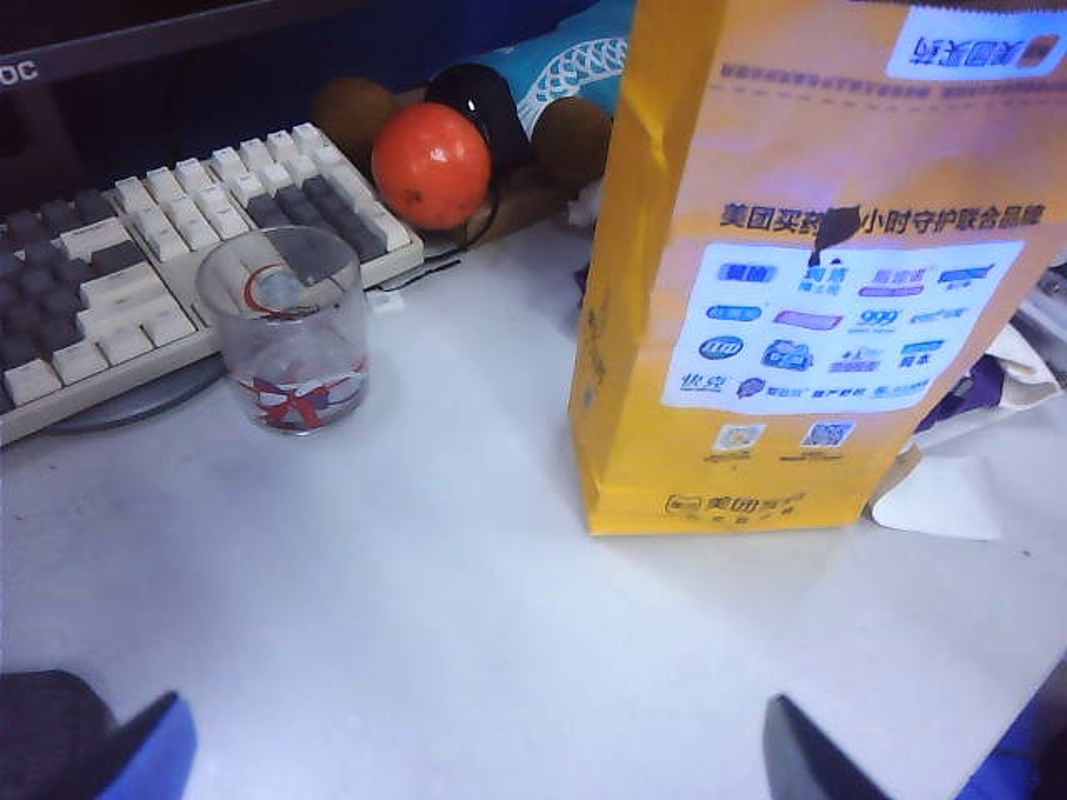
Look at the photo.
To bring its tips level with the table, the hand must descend 25.1 cm.
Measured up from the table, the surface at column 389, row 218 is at 4.2 cm.
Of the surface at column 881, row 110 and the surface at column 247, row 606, the surface at column 247, row 606 is lower.
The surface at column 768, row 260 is 19.3 cm above the table.
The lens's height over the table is 34.8 cm.
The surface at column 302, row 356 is 6.2 cm above the table.
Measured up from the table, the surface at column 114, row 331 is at 3.9 cm.
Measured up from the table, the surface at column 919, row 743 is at 0.0 cm.
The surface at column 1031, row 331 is 3.4 cm above the table.
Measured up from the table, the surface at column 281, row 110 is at 4.5 cm.
